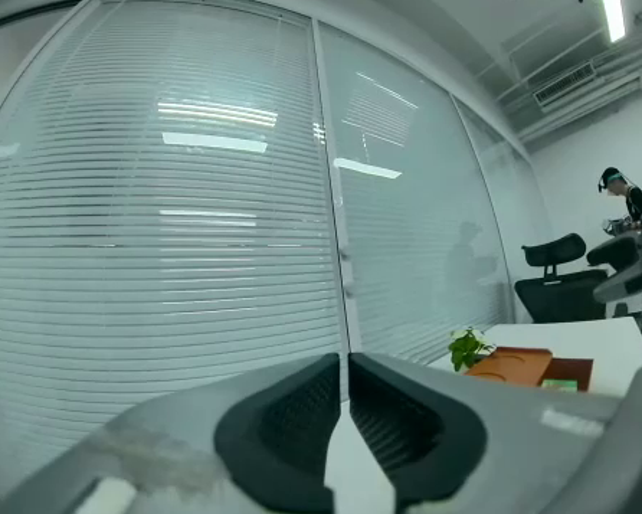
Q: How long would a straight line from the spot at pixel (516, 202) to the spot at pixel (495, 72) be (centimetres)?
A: 167.5
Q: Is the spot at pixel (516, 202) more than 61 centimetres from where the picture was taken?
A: yes
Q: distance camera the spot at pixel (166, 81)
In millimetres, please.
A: 442
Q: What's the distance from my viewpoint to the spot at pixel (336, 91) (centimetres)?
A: 68.0
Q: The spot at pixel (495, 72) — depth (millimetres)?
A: 1473
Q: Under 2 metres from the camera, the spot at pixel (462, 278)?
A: yes
